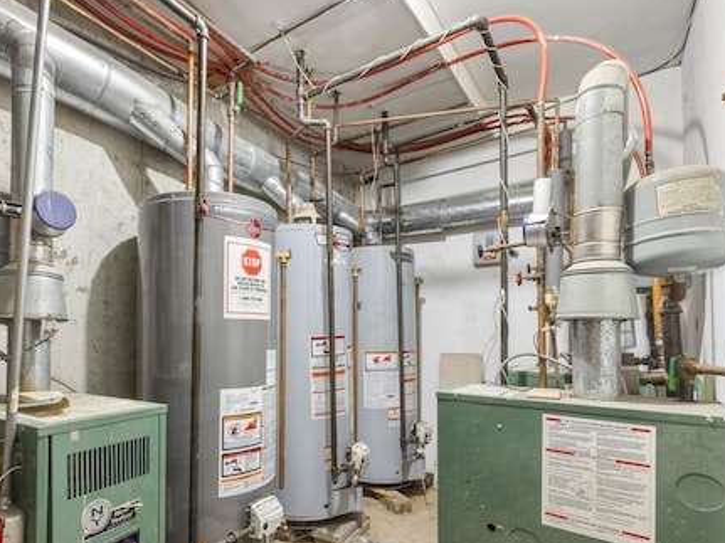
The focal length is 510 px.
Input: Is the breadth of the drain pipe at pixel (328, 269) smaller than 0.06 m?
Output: yes
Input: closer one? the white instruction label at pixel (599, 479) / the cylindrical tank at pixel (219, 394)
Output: the white instruction label
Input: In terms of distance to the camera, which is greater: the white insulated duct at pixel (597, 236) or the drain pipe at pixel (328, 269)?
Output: the drain pipe
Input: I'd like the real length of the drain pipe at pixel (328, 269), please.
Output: 1.79 m
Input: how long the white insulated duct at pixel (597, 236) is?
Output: 0.84 m
